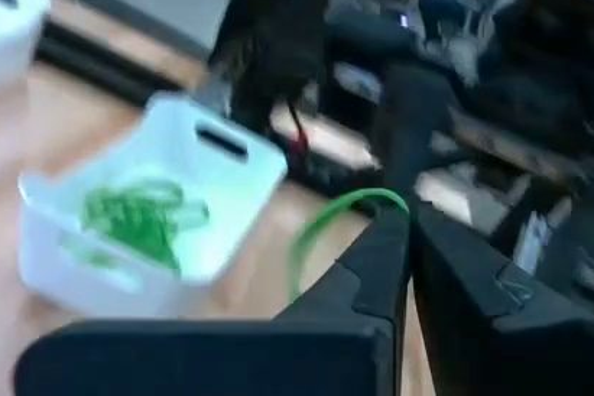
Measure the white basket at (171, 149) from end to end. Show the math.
Physical span: about 20.4 cm
Edge pixels: (70, 308), (197, 104)
Apparent span = sqrt((197 - 70)^2 + (308 - 104)^2) = 240 px
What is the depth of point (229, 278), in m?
0.410
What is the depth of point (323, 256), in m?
0.493
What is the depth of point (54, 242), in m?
0.298
